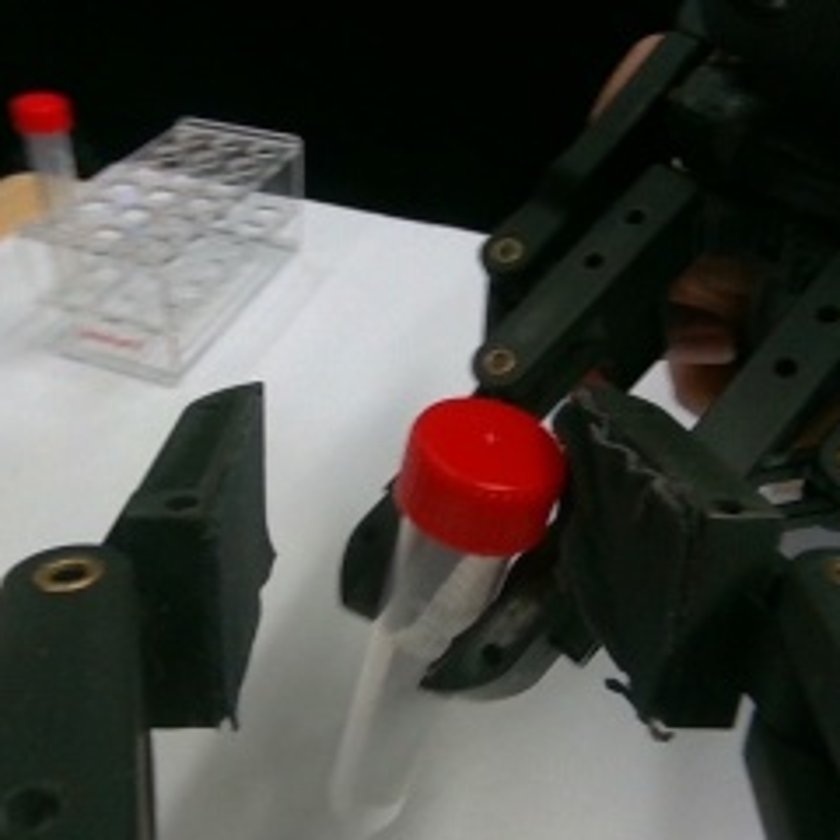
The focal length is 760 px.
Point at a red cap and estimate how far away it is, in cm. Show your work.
Location: (477, 484)
Opposite edges: (408, 447), (551, 504)
Size in the image = √((551 − 408)² + (504 − 447)²) = 154 px
Actual size ≈ 1.9 cm
Depth = focal length × actual size / size in the image = 760 × 1.9 / 154 = 9.4 cm
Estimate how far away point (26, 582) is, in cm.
6.8
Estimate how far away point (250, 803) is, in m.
0.23
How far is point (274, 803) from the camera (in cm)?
23.4
